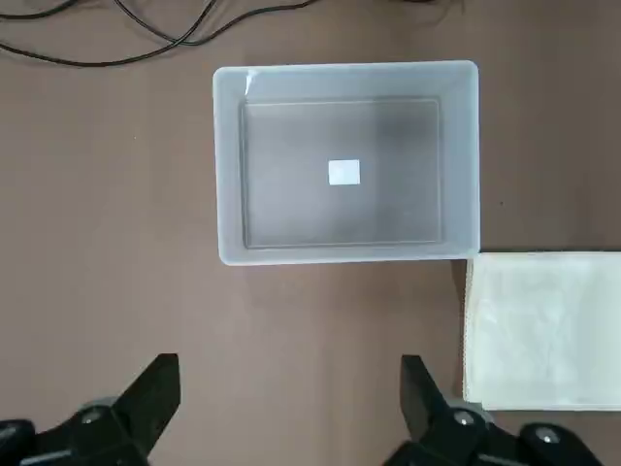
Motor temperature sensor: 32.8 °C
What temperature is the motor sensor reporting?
The motor sensor is reporting 32.8 °C.

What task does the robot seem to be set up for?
Possibly moving items into or out of a container

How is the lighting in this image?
The lighting is soft and fairly even, with only faint shadows.

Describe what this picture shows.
A clear plastic container with a small white square in it sits on a brown surface beside a pale folded cloth, with black cables at the top and black gripper parts at the bottom.

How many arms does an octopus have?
An octopus has eight arms.

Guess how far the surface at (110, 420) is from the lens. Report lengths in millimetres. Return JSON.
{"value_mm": 95}

